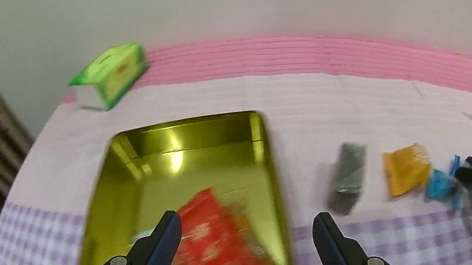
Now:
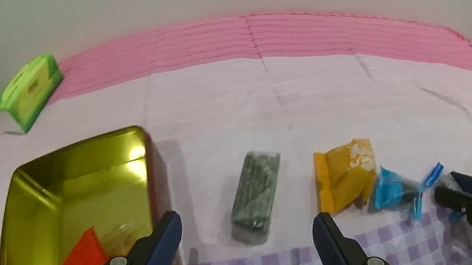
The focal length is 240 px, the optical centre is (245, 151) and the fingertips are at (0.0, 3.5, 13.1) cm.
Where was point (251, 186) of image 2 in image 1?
[346, 166]
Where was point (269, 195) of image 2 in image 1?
[360, 173]
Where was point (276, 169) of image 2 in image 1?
[364, 155]
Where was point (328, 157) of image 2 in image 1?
[395, 156]
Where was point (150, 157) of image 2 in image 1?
[267, 138]
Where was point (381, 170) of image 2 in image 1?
[433, 169]
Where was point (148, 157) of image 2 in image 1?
[266, 138]
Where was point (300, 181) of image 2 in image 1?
[374, 171]
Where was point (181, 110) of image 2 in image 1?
[276, 108]
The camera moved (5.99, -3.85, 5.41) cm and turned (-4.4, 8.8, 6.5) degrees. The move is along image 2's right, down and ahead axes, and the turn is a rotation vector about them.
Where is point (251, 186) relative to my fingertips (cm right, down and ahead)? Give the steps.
In image 1: (346, 166)
Lens distortion: too large to triangulate
Depth by eye ≈ 17.4 cm
Right of the camera = (x − centre x) × depth ÷ focal length = (251 − 245) × 17.4 ÷ 240 = 0.4 cm
Down from the camera = (y − centre y) × depth ÷ focal length = (186 − 151) × 17.4 ÷ 240 = 2.5 cm
Offset = (right, down, depth) − fingertips = (0.4, 2.5, 17.4) − (0.0, 3.5, 13.1) = (0.4, -1.0, 4.3) cm
Between the fingers? no
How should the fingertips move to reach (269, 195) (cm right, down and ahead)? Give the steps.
In image 1: (360, 173)
Lens distortion: large, but it has little effect on this depth
Corrected for the turn = (360, 173) rotated by (4.4, -8.8, -6.5) degrees = (318, 143)
Shift in y = 143 − 195 = -52 px
Pixels from centre = 143 − 151 = -8 px
Depth = (focal length × move down − pixels from centre × move ahead) ÷ shift = (240 × (-3.85) − (-8) × 5.41) ÷ (-52) = (-924 − (-43.28)) ÷ (-52) = -880.72 ÷ (-52) = 16.9 cm
Right of the camera = (x − centre x) × depth ÷ focal length = (269 − 245) × 16.9 ÷ 240 = 1.7 cm
Down from the camera = (y − centre y) × depth ÷ focal length = (195 − 151) × 16.9 ÷ 240 = 3.1 cm
Offset = (right, down, depth) − fingertips = (1.7, 3.1, 16.9) − (0.0, 3.5, 13.1) = (1.7, -0.4, 3.8) cm
Between the fingers? no
